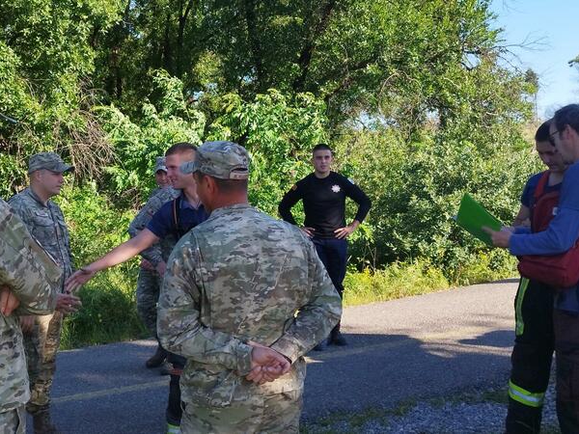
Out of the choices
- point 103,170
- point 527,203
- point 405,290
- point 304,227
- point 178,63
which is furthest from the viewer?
point 178,63

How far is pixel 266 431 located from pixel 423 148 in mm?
11696

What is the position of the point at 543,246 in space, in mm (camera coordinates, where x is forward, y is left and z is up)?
(3731, -1298, -151)

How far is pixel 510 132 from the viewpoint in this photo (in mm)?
17304

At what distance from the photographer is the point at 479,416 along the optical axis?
5.28m

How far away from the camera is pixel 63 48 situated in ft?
46.5

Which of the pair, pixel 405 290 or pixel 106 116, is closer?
pixel 405 290

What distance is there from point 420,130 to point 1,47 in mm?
9906

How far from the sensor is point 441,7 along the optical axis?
18.2 meters

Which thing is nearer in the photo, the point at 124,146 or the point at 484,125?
the point at 124,146

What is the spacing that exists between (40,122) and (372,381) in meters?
10.2

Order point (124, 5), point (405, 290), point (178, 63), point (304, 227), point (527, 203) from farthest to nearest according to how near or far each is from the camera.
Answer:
point (178, 63) → point (124, 5) → point (405, 290) → point (304, 227) → point (527, 203)

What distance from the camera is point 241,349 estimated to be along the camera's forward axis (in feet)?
9.11

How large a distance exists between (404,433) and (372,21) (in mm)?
13840

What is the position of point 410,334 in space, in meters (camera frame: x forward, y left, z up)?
(8.03, -1.35, -1.32)

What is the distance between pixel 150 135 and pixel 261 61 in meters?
7.10

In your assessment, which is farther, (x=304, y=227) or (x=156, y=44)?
(x=156, y=44)

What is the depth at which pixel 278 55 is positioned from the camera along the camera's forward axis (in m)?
17.9

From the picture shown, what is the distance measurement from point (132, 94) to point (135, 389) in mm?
15191

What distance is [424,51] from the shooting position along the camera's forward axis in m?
17.4

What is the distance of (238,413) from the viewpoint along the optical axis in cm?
283

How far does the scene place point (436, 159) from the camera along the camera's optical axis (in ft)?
42.0

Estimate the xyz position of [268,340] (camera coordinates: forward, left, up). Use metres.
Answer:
(2.89, 0.09, -0.51)
